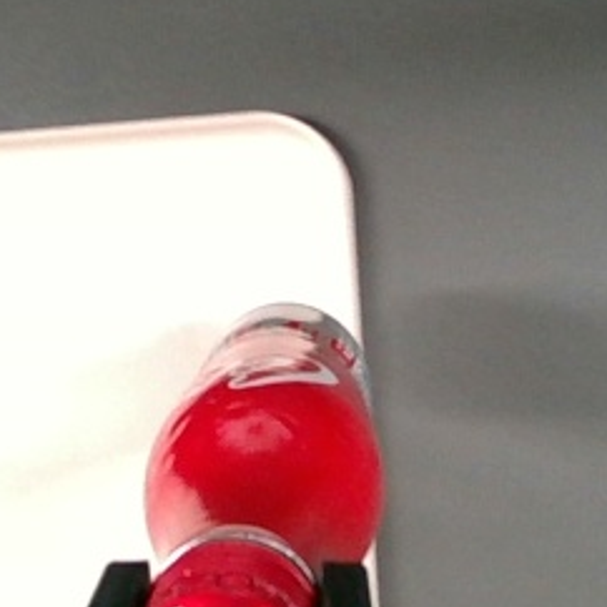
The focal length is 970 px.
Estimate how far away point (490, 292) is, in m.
0.396
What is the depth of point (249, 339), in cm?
24.4
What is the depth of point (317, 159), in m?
0.392
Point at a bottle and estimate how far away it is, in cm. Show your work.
Location: (262, 487)
Edge pixels: (148, 526), (371, 539)
Apparent size = sqrt((371 - 148)**2 + (539 - 526)**2) = 223 px
True size ~ 4.3 cm
Depth = focal length * true size / apparent size = 970 * 4.3 / 223 = 18.7 cm
